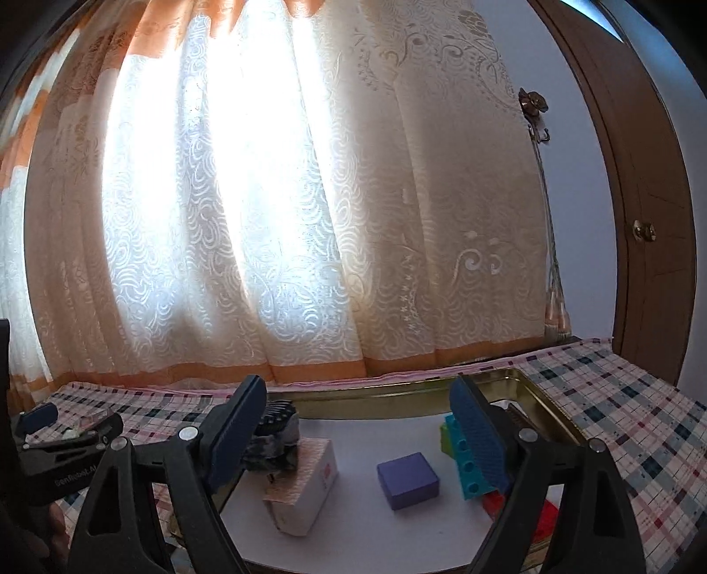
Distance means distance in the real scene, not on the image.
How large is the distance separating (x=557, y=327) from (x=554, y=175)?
0.299 m

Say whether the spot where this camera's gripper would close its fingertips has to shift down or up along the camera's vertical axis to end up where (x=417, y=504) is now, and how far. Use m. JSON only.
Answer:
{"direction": "down", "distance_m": 0.116}

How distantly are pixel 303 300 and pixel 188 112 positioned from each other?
35.6 centimetres

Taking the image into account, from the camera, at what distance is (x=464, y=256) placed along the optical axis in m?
0.348

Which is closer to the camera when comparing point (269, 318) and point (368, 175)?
point (368, 175)

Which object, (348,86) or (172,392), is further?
(172,392)

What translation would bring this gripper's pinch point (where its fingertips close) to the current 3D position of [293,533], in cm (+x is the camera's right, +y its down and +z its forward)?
(-4.6, 12.8, 0.9)

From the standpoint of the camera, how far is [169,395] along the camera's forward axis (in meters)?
0.365

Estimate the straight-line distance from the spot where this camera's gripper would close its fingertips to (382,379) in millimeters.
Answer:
268

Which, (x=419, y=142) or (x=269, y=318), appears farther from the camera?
(x=269, y=318)

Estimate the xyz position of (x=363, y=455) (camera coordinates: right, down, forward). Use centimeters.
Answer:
(0.7, 14.3, 22.9)

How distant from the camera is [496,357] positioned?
0.397 metres

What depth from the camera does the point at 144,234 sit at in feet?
1.151

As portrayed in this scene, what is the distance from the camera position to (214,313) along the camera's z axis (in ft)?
1.188

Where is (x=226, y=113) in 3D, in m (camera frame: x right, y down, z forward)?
(-0.190, -0.280, 0.291)

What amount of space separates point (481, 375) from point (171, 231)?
1.610 ft

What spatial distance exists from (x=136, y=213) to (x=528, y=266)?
0.650 m

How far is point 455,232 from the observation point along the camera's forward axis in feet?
1.112

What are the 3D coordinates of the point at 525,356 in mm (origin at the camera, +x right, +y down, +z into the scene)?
(265, 83, 362)

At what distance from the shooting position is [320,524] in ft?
0.496

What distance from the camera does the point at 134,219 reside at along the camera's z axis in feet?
1.087

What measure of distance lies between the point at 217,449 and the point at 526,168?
460 mm

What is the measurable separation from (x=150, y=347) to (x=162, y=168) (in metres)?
0.311

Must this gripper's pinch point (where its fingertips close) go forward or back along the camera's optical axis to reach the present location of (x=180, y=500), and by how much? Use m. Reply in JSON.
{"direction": "back", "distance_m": 0.088}

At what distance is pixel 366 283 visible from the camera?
1.218 feet
